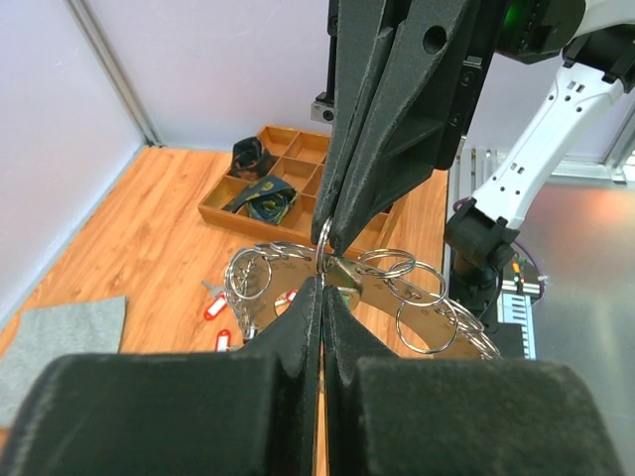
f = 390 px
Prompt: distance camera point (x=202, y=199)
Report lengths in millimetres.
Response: 727 millimetres

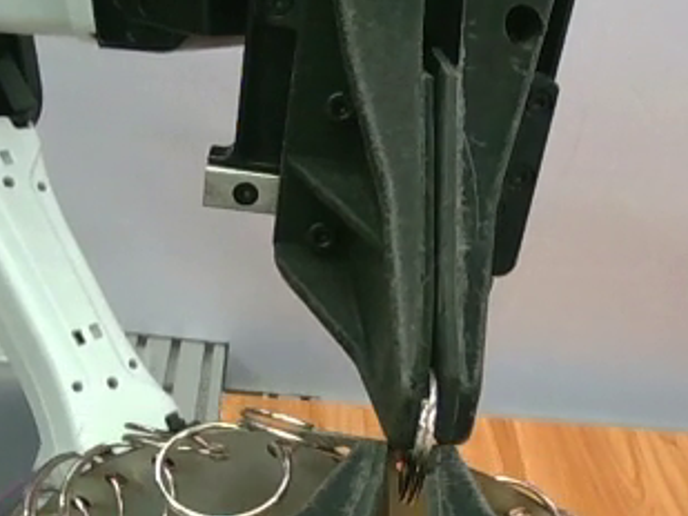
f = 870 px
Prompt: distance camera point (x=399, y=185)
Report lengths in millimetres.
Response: 155 millimetres

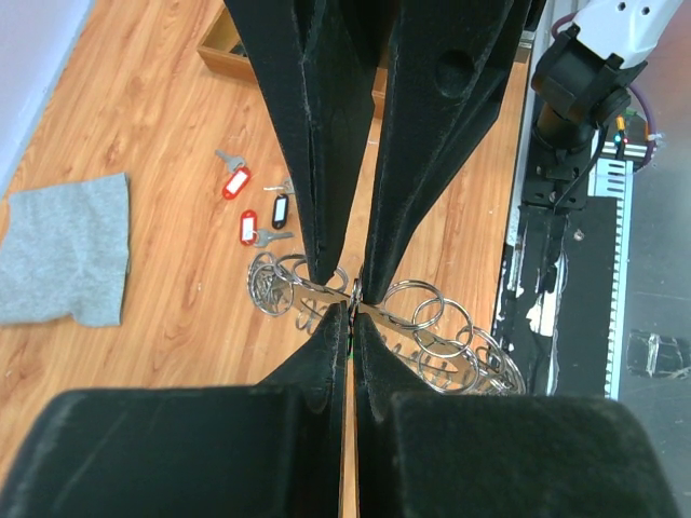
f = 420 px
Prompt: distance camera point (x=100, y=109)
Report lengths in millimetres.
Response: 634 millimetres

